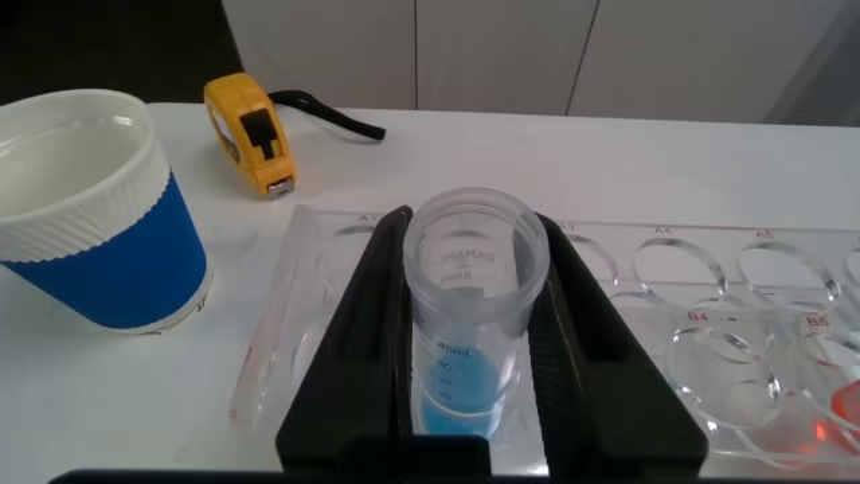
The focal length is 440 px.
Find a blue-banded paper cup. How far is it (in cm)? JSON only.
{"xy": [94, 202], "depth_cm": 14.8}
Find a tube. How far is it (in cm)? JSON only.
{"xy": [464, 363], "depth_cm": 10.4}
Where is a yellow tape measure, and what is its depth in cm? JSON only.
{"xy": [247, 132], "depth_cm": 24.0}
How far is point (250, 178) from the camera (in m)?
0.26
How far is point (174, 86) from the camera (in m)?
1.77
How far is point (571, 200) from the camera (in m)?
0.26
